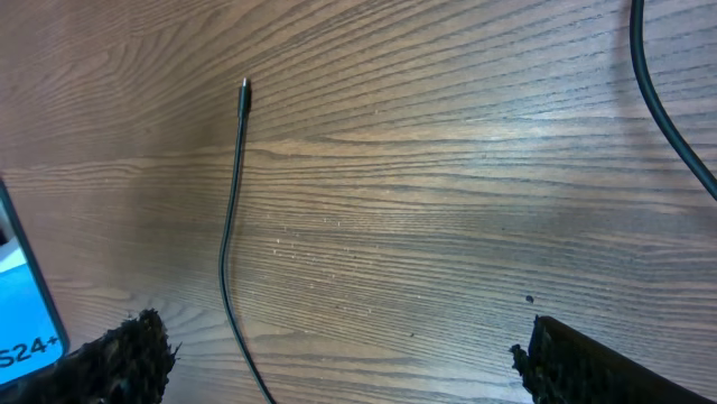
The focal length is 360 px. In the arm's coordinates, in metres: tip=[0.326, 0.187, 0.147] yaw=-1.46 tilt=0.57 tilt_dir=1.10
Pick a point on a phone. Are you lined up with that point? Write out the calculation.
Phone: at (34, 337)
Going straight down, the gripper lands at: (471, 228)
Error right in the image ≈ -0.188 m
Error up in the image ≈ -0.049 m
Image right, in the arm's axes = (cos(yaw), sin(yaw)) = (cos(-1.46), sin(-1.46)) = (0.111, -0.994)
Image up, in the arm's axes = (-sin(yaw), cos(yaw)) = (0.994, 0.111)
Move = error right × image right + error up × image up = -0.188 × (0.111, -0.994) + (-0.049) × (0.994, 0.111) = (-0.070, 0.181) m
Goal = tip + move = (0.326, 0.187) + (-0.070, 0.181) = (0.256, 0.368) m
Length of the move = √((-0.070)² + 0.181²) = 0.194 m
Lined up (within 0.02 m)? 0.194 ≥ 0.02, so no
